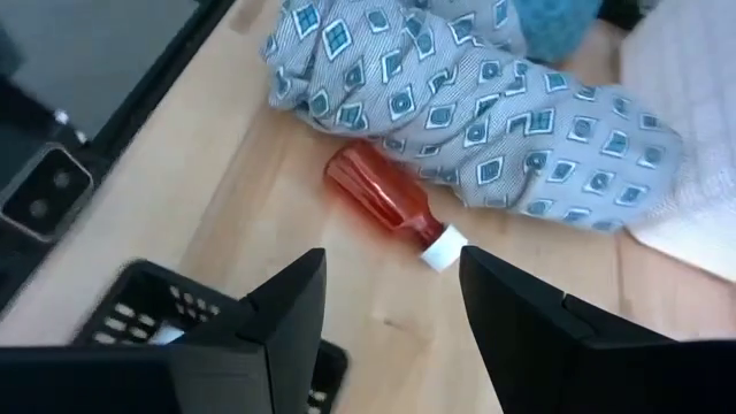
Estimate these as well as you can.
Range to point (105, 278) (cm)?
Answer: 21.3
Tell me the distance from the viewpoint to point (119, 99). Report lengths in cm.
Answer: 25.6
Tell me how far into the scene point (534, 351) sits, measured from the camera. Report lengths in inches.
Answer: 2.8
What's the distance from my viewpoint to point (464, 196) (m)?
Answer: 0.263
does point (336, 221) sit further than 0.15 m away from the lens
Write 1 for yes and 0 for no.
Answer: 1
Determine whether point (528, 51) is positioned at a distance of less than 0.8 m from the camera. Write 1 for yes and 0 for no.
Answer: 1
